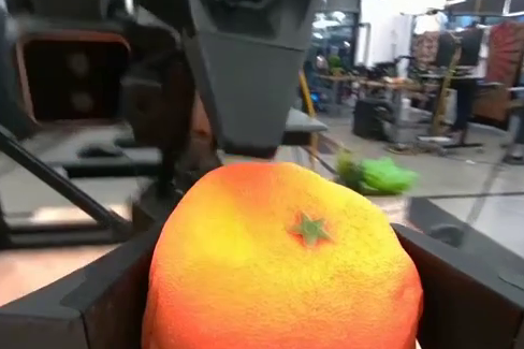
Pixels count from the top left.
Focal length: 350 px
Robot, how far are your fingertips from the orange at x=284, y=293? Answer: Approx. 0.041 m
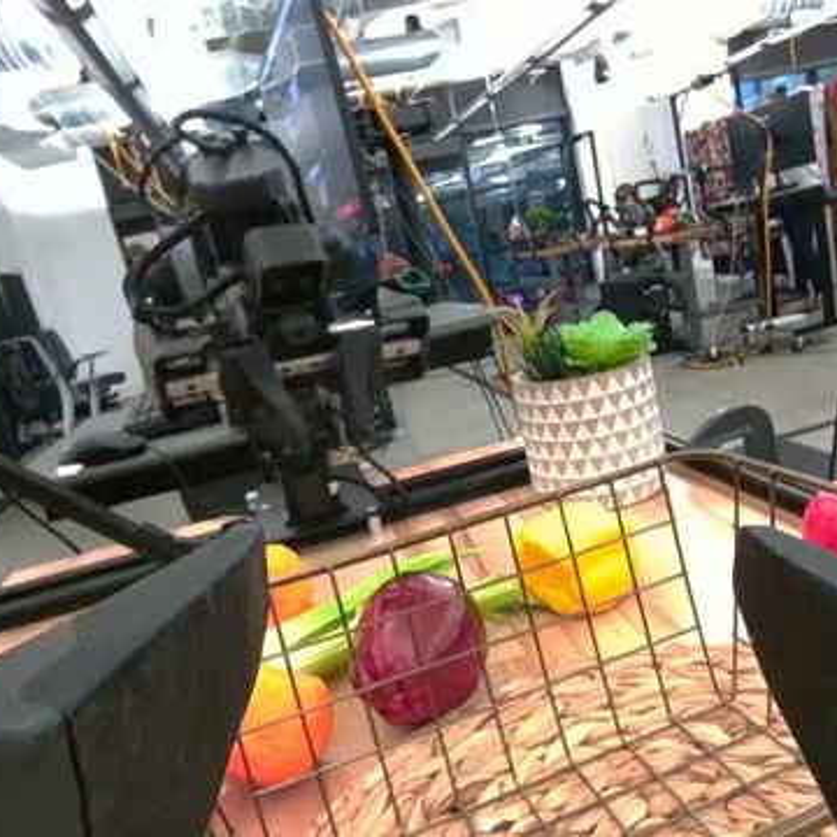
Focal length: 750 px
Robot, how far are your fingertips from the yellow pepper at x=601, y=570? Answer: Approx. 0.407 m
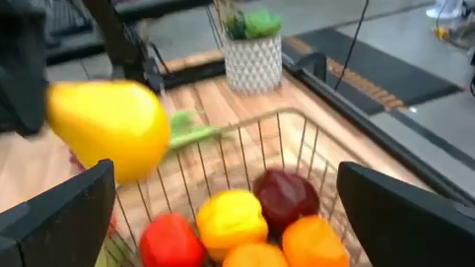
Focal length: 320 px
Robot, how far are your fingertips from the dark red apple at x=286, y=193? Answer: Approx. 0.293 m
